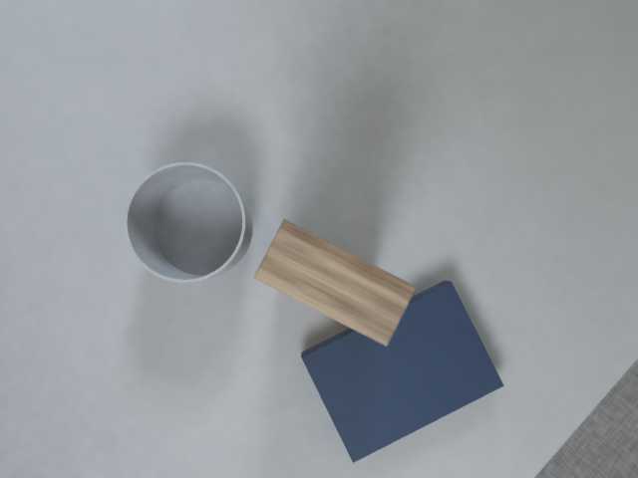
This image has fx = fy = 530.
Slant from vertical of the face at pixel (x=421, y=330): 90°
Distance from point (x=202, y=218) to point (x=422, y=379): 21cm
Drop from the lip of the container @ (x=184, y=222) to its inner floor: 5cm
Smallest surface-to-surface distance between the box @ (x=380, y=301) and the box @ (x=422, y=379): 1cm
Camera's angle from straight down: 3°
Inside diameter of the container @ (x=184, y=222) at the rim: 8cm
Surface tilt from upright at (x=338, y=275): 90°
